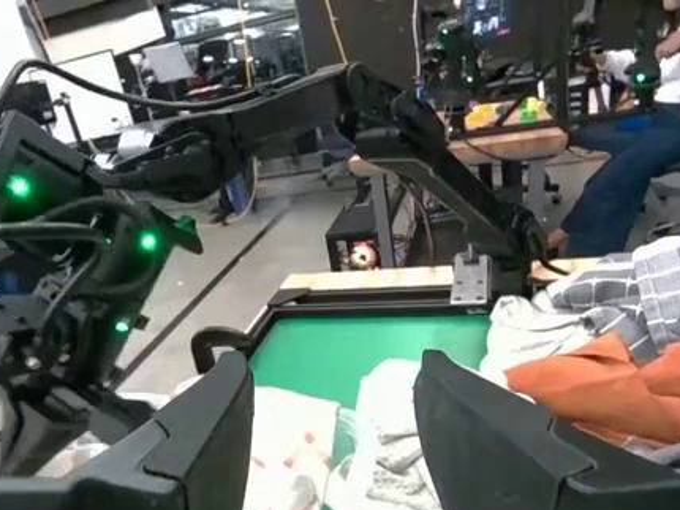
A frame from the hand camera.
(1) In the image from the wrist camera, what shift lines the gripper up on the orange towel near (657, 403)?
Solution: 29.6 cm to the right and 17.5 cm down
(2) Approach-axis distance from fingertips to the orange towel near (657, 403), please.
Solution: ~26.5 cm
